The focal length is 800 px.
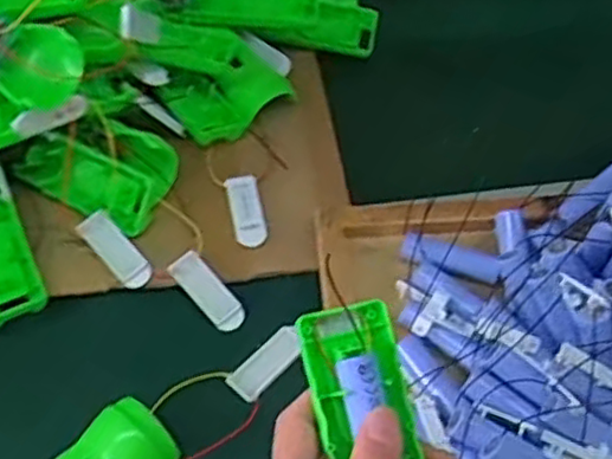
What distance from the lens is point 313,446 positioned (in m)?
0.350

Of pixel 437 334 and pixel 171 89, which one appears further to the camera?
pixel 171 89

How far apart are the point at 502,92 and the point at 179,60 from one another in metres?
0.575

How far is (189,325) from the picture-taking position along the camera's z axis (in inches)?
20.36

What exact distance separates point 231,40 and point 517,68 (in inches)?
18.97

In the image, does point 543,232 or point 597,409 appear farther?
point 543,232

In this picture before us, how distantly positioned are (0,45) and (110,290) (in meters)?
0.166

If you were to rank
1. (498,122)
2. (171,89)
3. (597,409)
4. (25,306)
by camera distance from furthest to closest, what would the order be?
(498,122), (171,89), (25,306), (597,409)

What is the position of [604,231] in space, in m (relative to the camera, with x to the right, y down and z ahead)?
(0.184, 0.001, 0.486)

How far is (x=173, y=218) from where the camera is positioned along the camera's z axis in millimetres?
547

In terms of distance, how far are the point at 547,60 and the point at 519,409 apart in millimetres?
621

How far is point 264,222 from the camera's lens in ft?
1.803

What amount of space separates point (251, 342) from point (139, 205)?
123mm

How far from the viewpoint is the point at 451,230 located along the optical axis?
55.3 centimetres

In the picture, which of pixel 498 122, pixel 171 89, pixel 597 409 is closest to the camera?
pixel 597 409

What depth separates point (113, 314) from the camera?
1.691 ft

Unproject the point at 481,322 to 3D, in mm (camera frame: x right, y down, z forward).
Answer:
(105, 56, 474)

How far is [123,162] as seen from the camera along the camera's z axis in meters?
0.537

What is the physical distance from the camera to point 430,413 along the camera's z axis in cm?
45.5

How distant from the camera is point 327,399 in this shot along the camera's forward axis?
14.13 inches

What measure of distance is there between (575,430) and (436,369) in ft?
0.280

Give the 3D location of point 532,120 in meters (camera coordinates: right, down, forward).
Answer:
(0.306, -0.148, 1.068)

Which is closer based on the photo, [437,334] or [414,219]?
[437,334]
